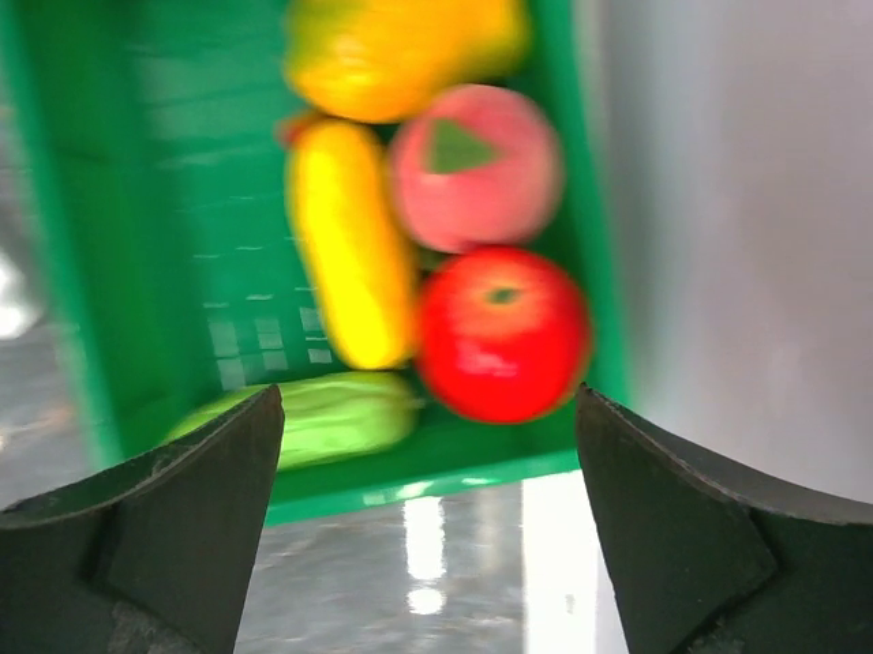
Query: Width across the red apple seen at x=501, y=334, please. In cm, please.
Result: 7.6 centimeters
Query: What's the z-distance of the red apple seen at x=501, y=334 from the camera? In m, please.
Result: 0.216 meters
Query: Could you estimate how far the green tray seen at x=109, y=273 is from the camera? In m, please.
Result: 0.254 meters
